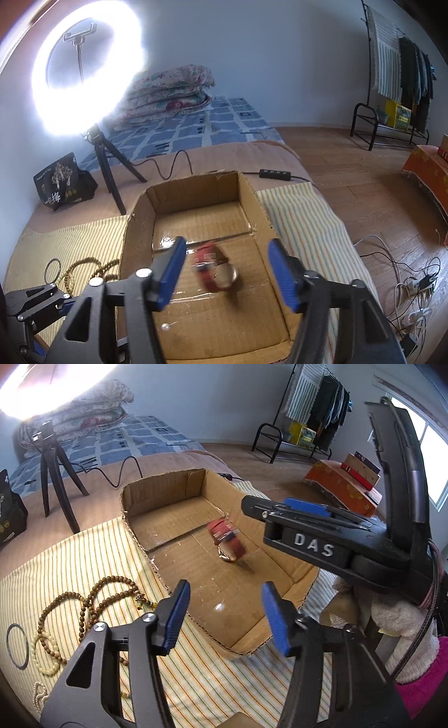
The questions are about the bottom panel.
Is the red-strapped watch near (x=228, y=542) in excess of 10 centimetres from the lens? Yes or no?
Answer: Yes.
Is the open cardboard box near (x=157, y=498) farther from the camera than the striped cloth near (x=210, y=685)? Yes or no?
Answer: Yes.
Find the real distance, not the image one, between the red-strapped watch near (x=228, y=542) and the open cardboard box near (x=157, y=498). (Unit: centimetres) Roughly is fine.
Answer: 15 centimetres.
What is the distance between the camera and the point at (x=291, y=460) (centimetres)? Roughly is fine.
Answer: 195 centimetres.
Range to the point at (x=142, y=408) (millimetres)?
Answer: 1004 millimetres.
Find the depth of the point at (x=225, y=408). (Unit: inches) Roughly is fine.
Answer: 55 inches.
